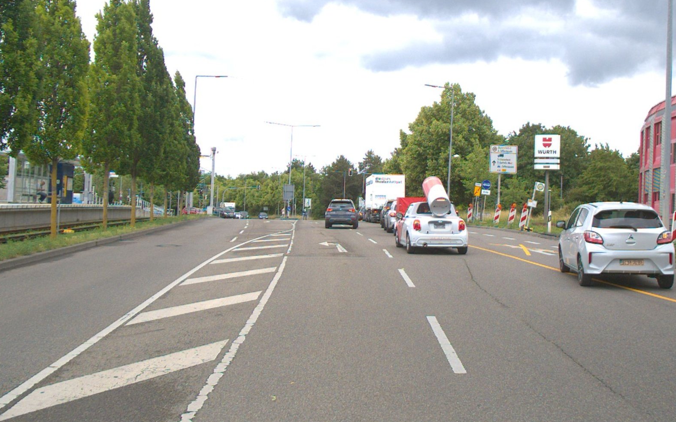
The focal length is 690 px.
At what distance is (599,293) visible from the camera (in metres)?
11.5

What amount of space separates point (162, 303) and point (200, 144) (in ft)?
149

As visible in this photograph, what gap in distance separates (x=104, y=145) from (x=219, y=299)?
1857 cm

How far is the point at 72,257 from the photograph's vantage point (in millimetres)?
15968

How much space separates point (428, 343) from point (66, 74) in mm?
17152

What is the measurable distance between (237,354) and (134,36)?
22825 millimetres

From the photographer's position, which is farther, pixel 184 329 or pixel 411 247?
pixel 411 247

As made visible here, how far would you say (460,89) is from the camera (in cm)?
6472

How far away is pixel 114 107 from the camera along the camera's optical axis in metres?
26.4

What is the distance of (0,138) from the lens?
51.8 ft

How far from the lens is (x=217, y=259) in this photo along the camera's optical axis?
1633 centimetres

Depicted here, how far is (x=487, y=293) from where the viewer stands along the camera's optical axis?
36.8ft

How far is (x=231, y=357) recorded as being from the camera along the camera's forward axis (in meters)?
6.55

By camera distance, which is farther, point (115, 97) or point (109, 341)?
point (115, 97)

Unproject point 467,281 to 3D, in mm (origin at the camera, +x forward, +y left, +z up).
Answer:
(12718, -2394, -1236)

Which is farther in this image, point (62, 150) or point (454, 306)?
point (62, 150)

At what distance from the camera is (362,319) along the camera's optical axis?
8601 millimetres

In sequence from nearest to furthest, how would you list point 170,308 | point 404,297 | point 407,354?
point 407,354, point 170,308, point 404,297

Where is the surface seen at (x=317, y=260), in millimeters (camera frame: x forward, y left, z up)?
(16483, 488, -1118)

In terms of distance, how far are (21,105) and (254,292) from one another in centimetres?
842

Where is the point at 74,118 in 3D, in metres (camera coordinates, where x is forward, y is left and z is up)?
(21.41, 8.03, 2.71)

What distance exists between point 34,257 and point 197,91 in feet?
143

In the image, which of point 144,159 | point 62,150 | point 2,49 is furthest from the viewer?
point 144,159
